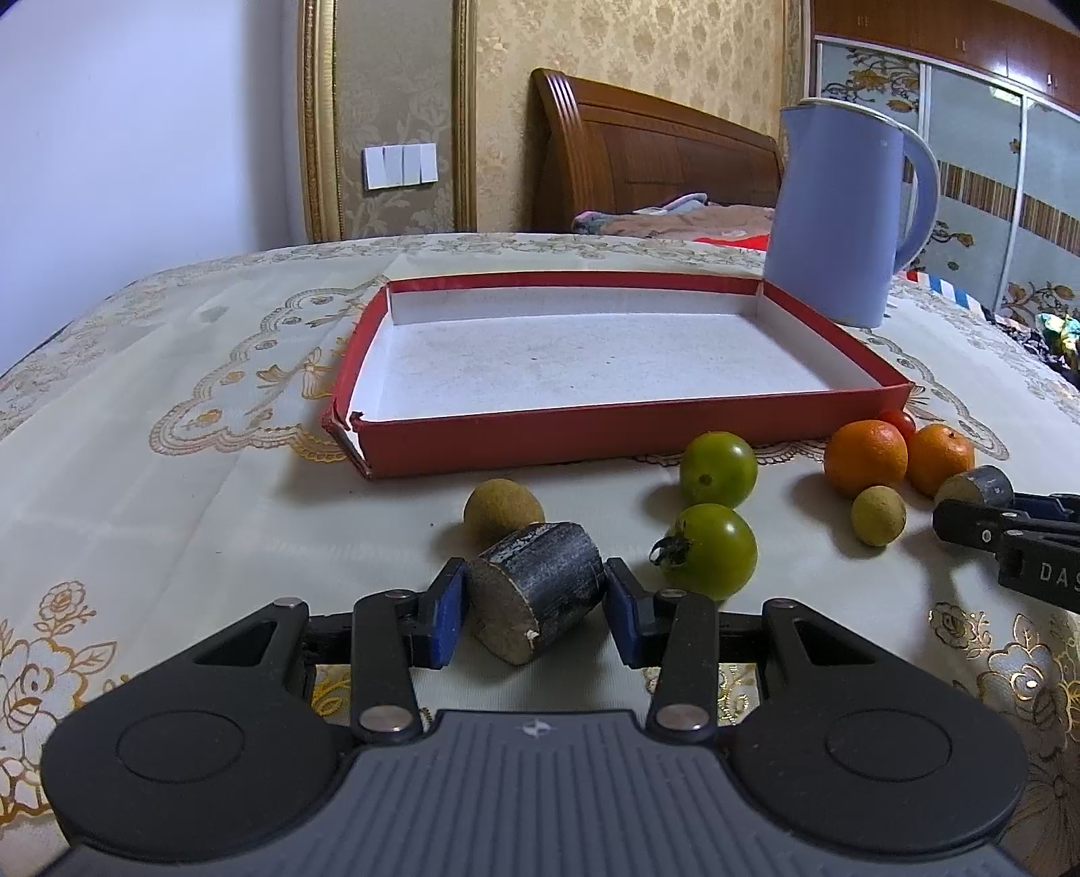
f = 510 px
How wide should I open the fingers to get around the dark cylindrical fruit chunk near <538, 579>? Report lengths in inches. I'd say 1.6 inches.
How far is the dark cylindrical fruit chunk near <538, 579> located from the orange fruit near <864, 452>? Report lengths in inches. Around 6.4 inches, point to point.
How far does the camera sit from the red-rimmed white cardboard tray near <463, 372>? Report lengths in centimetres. Around 30.3 centimetres.
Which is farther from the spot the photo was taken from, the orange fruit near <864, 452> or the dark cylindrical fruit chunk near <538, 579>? The orange fruit is further.
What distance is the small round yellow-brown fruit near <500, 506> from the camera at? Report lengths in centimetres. Somewhere near 17.3 centimetres.
